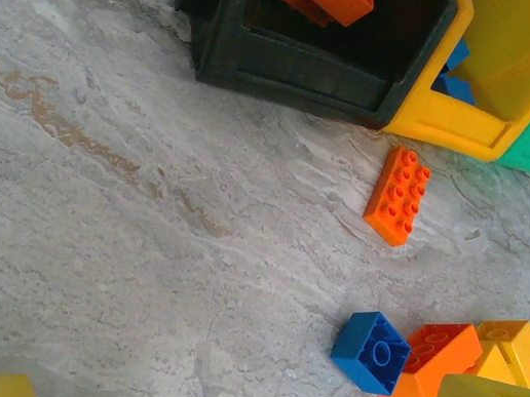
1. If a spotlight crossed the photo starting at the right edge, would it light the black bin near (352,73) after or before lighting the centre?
before
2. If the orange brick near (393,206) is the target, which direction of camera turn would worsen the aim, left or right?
left
